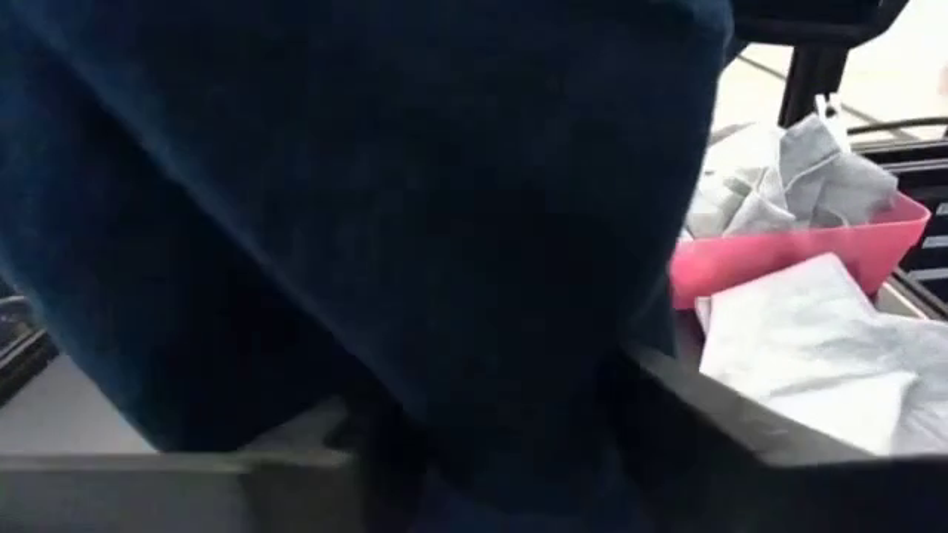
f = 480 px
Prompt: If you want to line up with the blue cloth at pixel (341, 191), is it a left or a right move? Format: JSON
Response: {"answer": "left"}

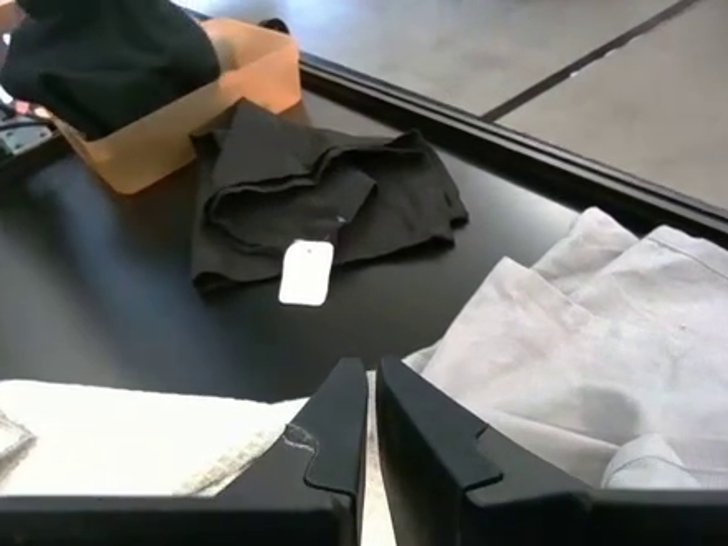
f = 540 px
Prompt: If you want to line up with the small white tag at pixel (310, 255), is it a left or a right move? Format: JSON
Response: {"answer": "left"}

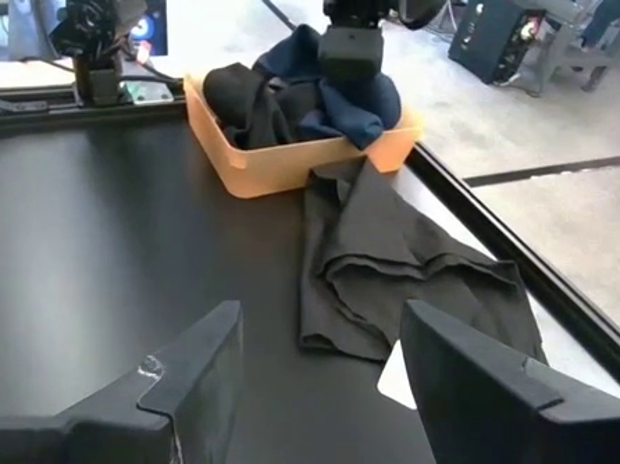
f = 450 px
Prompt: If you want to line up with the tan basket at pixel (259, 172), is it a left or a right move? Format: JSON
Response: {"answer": "left"}

